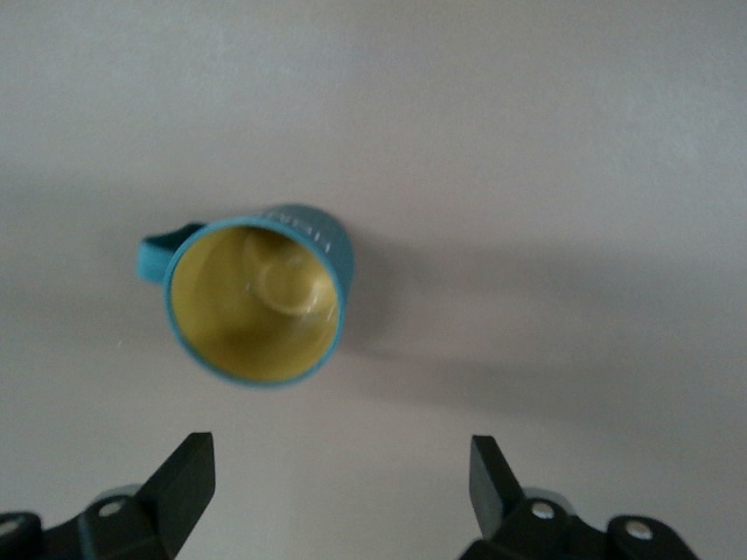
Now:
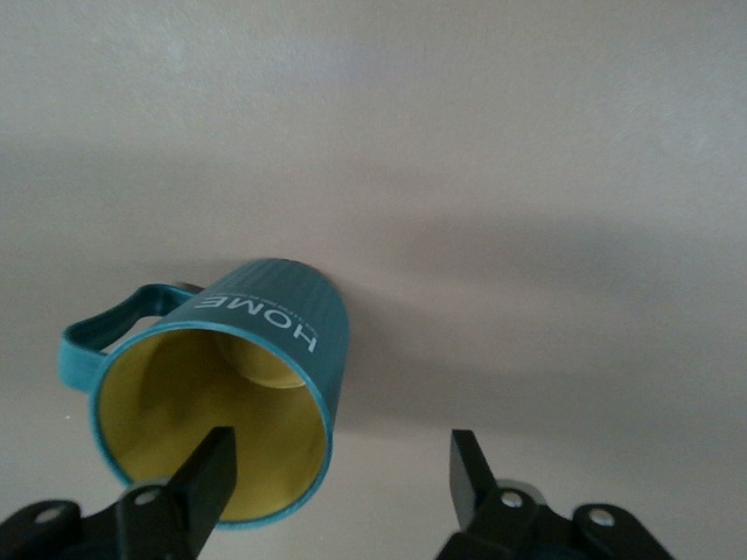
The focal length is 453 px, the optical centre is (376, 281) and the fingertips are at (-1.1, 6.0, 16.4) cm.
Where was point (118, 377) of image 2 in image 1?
[185, 266]
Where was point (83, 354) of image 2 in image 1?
[159, 250]
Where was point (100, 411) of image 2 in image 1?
[172, 295]
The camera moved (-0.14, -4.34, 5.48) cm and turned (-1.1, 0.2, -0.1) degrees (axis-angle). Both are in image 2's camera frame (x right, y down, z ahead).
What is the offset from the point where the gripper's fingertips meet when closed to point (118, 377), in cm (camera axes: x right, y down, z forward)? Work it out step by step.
Match in image 1: (185, 266)
Lens distortion: small
Without the rotation = (185, 266) rotated by (1.1, -0.2, 0.1) degrees = (183, 257)
Parallax in y = 257 - 377 = -120 px
Pixels from centre = 257 - 281 = -24 px
Depth = (focal length · move down - pixels from centre · move ahead) / parallax = (453 · (-4.34) - (-24) · 5.48) / (-120) = (-1966.02 - (-131.52)) / (-120) = -1834.5 / (-120) = 15.3 cm
Right of the camera = (x - centre x) · depth / focal length = (118 - 376) · 15.3 / 453 = -8.7 cm
Down from the camera = (y - centre y) · depth / focal length = (377 - 281) · 15.3 / 453 = 3.2 cm
Offset = (right, down, depth) - fingertips = (-8.7, 3.2, 15.3) - (-1.1, 6.0, 16.4) = (-7.6, -2.8, -1.1) cm
Between the fingers? no
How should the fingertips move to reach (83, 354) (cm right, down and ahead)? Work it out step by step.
Match in image 1: (159, 250)
Lens distortion: small
Without the rotation = (159, 250) rotated by (1.1, -0.2, 0.1) degrees = (157, 241)
Parallax in y = 241 - 354 = -113 px
Pixels from centre = 241 - 281 = -40 px
Depth = (focal length · move down - pixels from centre · move ahead) / parallax = (453 · (-4.34) - (-40) · 5.48) / (-113) = (-1966.02 - (-219.2)) / (-113) = -1746.82 / (-113) = 15.5 cm
Right of the camera = (x - centre x) · depth / focal length = (83 - 376) · 15.5 / 453 = -10.0 cm
Down from the camera = (y - centre y) · depth / focal length = (354 - 281) · 15.5 / 453 = 2.5 cm
Offset = (right, down, depth) - fingertips = (-10.0, 2.5, 15.5) - (-1.1, 6.0, 16.4) = (-8.9, -3.5, -0.9) cm
Between the fingers? no
